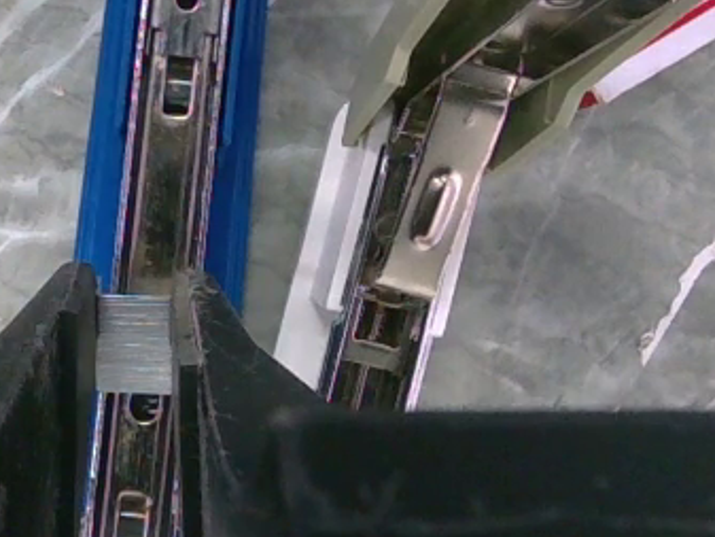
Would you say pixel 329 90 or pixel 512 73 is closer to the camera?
pixel 512 73

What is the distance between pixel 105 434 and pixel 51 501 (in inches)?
2.97

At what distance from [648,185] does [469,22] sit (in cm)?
8.6

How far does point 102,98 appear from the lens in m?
0.170

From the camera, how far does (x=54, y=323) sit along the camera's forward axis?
111 mm

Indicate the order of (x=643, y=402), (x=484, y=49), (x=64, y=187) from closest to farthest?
(x=484, y=49) → (x=64, y=187) → (x=643, y=402)

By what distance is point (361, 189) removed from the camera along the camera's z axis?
0.167 metres

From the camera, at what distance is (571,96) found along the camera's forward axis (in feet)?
0.472

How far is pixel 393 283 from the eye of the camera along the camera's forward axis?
0.160m

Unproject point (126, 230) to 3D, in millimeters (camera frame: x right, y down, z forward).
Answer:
(-41, -7, 159)

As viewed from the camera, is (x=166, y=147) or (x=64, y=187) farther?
(x=64, y=187)

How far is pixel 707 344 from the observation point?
0.689ft

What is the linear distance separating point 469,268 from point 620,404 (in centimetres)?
4.2

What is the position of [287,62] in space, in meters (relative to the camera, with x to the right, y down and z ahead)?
(-0.014, -0.042, 0.188)

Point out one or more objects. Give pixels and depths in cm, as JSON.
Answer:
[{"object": "blue stapler", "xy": [111, 77], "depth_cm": 17.0}]

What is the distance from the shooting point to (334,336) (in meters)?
0.173

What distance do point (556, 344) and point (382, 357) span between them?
4.9cm

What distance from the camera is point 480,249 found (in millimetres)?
199
